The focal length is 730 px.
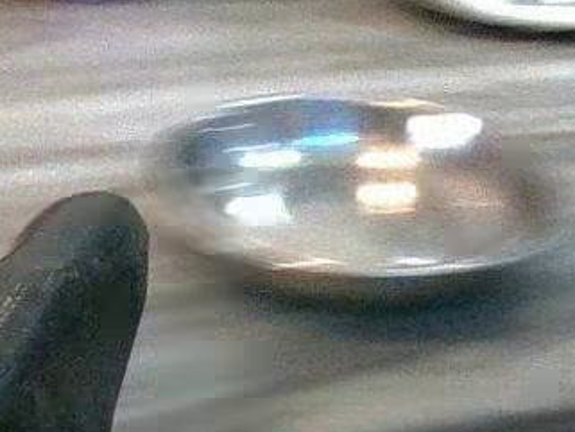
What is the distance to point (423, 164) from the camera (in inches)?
12.30

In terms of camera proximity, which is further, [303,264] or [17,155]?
[17,155]

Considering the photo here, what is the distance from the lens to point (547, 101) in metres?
0.458

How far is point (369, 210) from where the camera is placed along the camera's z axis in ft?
0.984

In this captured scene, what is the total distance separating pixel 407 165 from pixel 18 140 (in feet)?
0.618

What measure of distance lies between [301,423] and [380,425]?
0.075 feet

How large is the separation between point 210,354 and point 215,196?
79 millimetres

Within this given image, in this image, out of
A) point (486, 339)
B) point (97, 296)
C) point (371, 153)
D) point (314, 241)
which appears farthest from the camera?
point (371, 153)

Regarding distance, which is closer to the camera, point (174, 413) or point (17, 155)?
point (174, 413)

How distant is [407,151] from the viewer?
317 millimetres

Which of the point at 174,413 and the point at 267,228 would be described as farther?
the point at 267,228

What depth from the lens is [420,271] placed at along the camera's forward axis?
0.736 feet

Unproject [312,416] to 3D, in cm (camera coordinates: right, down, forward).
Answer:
(0.7, 5.7, 20.8)

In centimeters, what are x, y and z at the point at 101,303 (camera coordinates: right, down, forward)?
(-2.1, 1.0, 8.4)

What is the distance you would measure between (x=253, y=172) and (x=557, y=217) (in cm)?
12.4

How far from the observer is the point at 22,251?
8.1 centimetres

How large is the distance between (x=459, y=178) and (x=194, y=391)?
149mm

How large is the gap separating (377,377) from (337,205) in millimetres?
96

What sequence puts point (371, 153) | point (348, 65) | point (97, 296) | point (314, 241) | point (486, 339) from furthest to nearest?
point (348, 65)
point (371, 153)
point (314, 241)
point (486, 339)
point (97, 296)

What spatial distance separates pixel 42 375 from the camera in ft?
0.225

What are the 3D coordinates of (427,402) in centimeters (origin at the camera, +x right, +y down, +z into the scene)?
(4.1, 5.5, 21.4)

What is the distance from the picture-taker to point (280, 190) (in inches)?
11.93

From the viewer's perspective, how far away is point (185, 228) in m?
0.243
